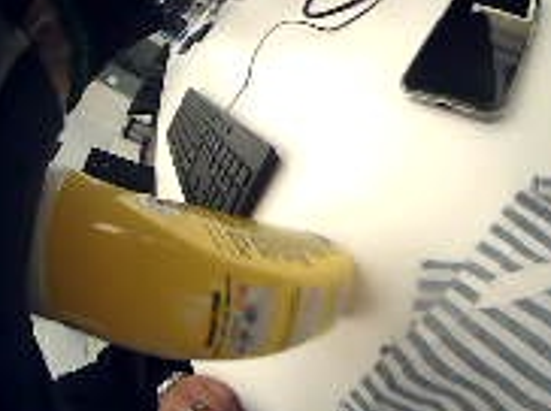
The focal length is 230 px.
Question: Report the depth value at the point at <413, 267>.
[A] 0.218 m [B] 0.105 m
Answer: B

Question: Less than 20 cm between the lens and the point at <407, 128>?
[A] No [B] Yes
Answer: B

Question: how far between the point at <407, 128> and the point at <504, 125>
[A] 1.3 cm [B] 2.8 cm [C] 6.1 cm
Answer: C

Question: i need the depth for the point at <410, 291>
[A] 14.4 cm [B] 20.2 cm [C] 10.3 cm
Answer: C

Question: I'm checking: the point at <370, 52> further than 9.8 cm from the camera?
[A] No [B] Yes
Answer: B

